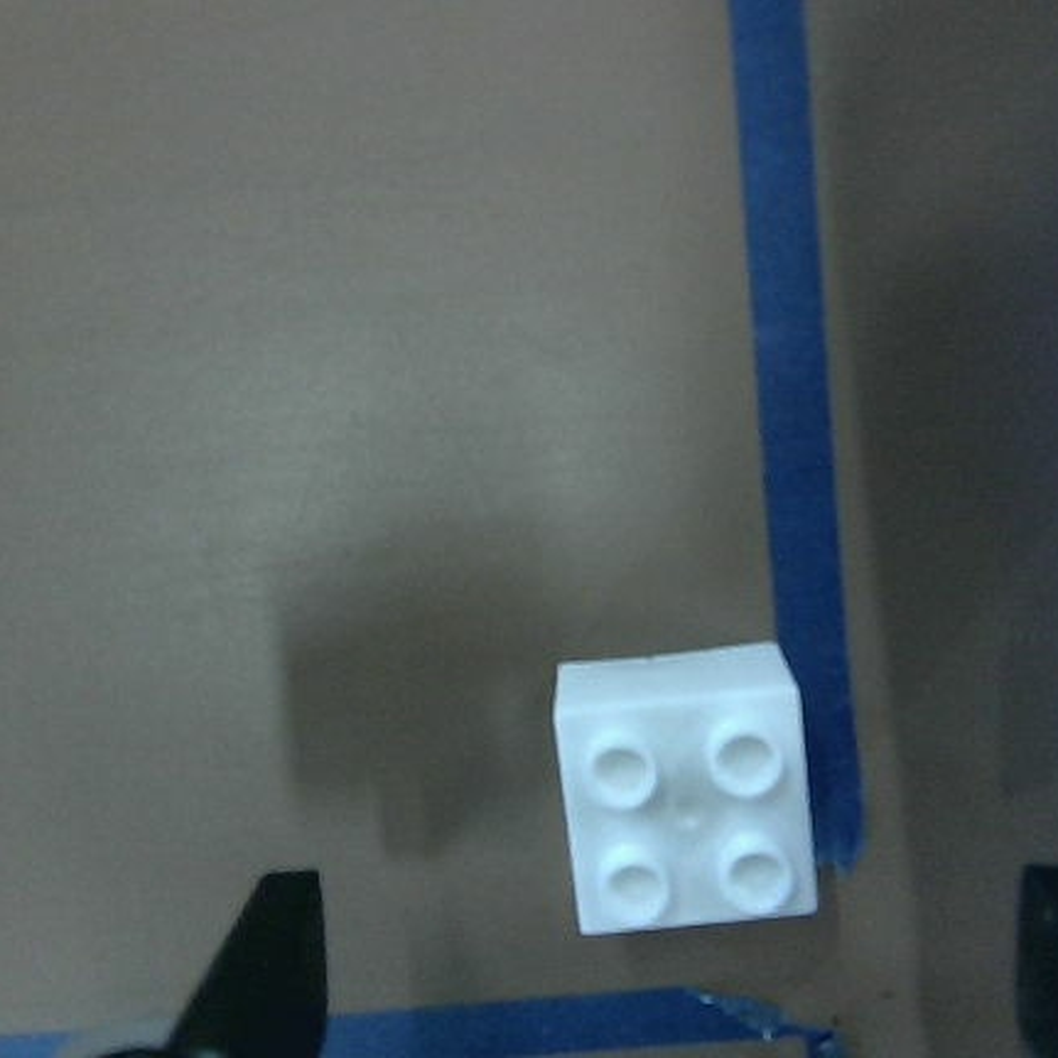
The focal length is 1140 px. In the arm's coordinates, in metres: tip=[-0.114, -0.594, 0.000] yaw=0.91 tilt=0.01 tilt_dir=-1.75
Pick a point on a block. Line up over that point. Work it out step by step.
Block: at (686, 789)
Spot straight below the gripper: (676, 881)
Gap right in the image: about 0.002 m
Gap up in the image: about 0.017 m
Image right, in the arm's axes = (cos(yaw), sin(yaw)) = (cos(0.91), sin(0.91)) = (0.614, 0.790)
Image up, in the arm's axes = (-sin(yaw), cos(yaw)) = (-0.790, 0.614)
Move = gap right * image right + gap up * image up = 0.002 * (0.614, 0.790) + 0.017 * (-0.790, 0.614) = (-0.012, 0.012) m
New position = tip + move = (-0.114, -0.594) + (-0.012, 0.012) = (-0.126, -0.582) m
Distance to move = sqrt((-0.012)^2 + 0.012^2) = 0.017 m
Already lined up (within 0.02 m)? 0.017 < 0.02, so yes
